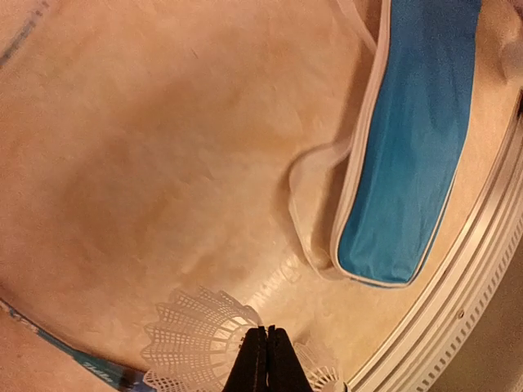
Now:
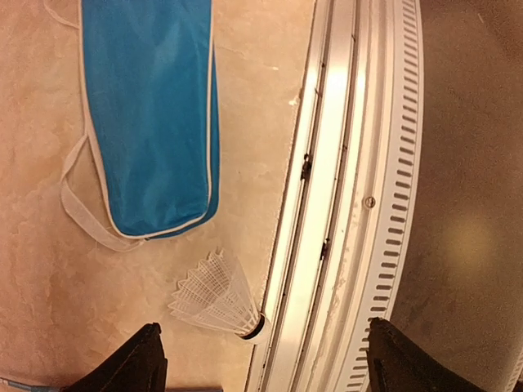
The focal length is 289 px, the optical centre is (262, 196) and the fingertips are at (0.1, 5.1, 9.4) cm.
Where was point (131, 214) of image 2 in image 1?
[362, 253]
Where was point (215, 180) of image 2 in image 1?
[421, 260]
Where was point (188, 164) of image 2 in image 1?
[415, 239]
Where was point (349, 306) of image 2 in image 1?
[408, 381]
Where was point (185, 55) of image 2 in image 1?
[448, 154]
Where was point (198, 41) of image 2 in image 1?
[457, 149]
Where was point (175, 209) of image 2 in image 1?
[391, 268]
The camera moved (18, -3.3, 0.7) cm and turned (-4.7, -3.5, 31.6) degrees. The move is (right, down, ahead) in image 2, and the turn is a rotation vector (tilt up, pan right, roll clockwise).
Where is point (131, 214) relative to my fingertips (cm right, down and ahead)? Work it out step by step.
Same point in image 1: (362, 253)
Lens distortion: small
Without the rotation = (362, 253) rotated by (4.7, 3.5, -31.6) degrees = (390, 164)
Disparity in x = 390 - 131 = 259 px
Pixels from centre = 390 - 262 = 128 px
Depth = (focal length * move right - pixels from centre * move ahead) / disparity = (289 * 18 - 128 * 0.7) / 259 = (5202 - 89.6) / 259 = 5112.4 / 259 = 19.7 cm
Right of the camera ~ -9.6 cm
Down from the camera ~ 1.3 cm
From the fingertips = (right, down, depth) - fingertips = (-9.6, 1.3, 19.7) - (0.1, 5.1, 9.4) = (-9.7, -3.8, 10.3) cm
Is that point where the fingertips would close? no
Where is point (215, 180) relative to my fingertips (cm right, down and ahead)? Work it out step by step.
Same point in image 1: (421, 260)
Lens distortion: too large to triangulate
Estimated depth ~ 19.5 cm
Right of the camera = (x - centre x) * depth / focal length = (215 - 262) * 19.5 / 289 = -3.2 cm
Down from the camera = (y - centre y) * depth / focal length = (180 - 196) * 19.5 / 289 = -1.1 cm
From the fingertips = (right, down, depth) - fingertips = (-3.2, -1.1, 19.5) - (0.1, 5.1, 9.4) = (-3.3, -6.2, 10.1) cm
Is that point where the fingertips would close? no
